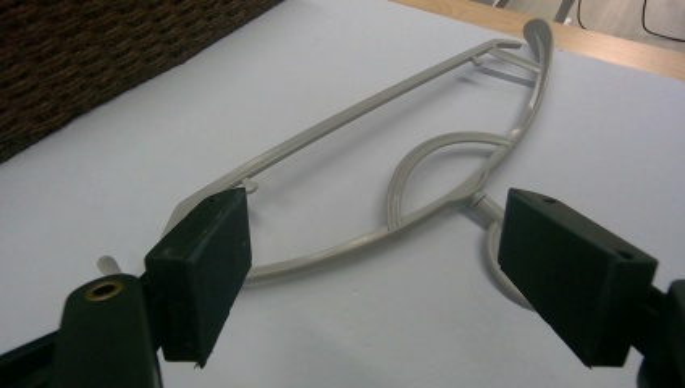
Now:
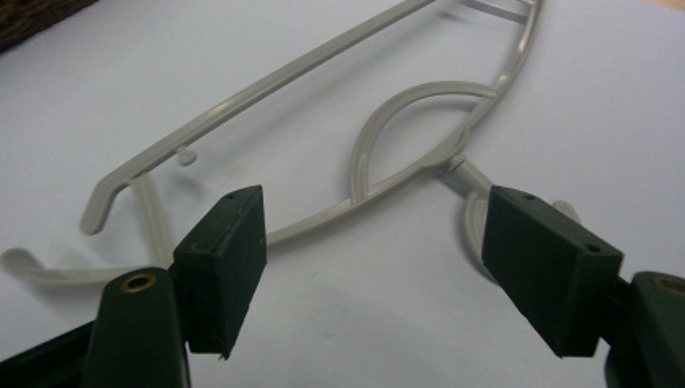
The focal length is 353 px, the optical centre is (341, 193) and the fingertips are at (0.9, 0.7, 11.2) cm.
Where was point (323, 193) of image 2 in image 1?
[361, 223]
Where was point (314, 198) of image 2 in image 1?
[353, 225]
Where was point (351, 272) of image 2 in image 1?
[387, 289]
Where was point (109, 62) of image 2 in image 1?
[186, 112]
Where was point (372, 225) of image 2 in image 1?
[405, 249]
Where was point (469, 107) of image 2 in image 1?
[487, 154]
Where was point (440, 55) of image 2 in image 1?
[460, 111]
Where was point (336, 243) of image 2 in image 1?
[373, 264]
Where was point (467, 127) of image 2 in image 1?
[486, 170]
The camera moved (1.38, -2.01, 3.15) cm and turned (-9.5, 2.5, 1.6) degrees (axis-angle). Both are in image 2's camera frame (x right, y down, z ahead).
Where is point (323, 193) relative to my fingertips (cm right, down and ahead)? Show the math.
In image 1: (361, 223)
Lens distortion: small
With the camera's turn undone = (361, 223) rotated by (9.5, -2.5, -1.6) degrees = (346, 164)
Shift in y = 164 - 193 = -29 px
Pixels from centre = 164 - 193 = -29 px
Depth = (focal length * move down - pixels from centre * move ahead) / shift = (353 * (-2.01) - (-29) * 3.15) / (-29) = (-709.53 - (-91.35)) / (-29) = -618.18 / (-29) = 21.3 cm
Right of the camera = (x - centre x) * depth / focal length = (323 - 341) * 21.3 / 353 = -1.1 cm
Down from the camera = (y - centre y) * depth / focal length = (193 - 193) * 21.3 / 353 = 0.0 cm
Offset = (right, down, depth) - fingertips = (-1.1, 0.0, 21.3) - (0.9, 0.7, 11.2) = (-2.0, -0.7, 10.1) cm
Between the fingers? no
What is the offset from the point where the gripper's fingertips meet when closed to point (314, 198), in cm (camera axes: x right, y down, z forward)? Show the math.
In image 1: (353, 225)
Lens distortion: small
With the camera's turn undone = (353, 225) rotated by (9.5, -2.5, -1.6) degrees = (338, 166)
Shift in y = 166 - 198 = -32 px
Pixels from centre = 166 - 193 = -27 px
Depth = (focal length * move down - pixels from centre * move ahead) / shift = (353 * (-2.01) - (-27) * 3.15) / (-32) = (-709.53 - (-85.05)) / (-32) = -624.48 / (-32) = 19.5 cm
Right of the camera = (x - centre x) * depth / focal length = (314 - 341) * 19.5 / 353 = -1.5 cm
Down from the camera = (y - centre y) * depth / focal length = (198 - 193) * 19.5 / 353 = 0.3 cm
Offset = (right, down, depth) - fingertips = (-1.5, 0.3, 19.5) - (0.9, 0.7, 11.2) = (-2.4, -0.4, 8.3) cm
Between the fingers? no
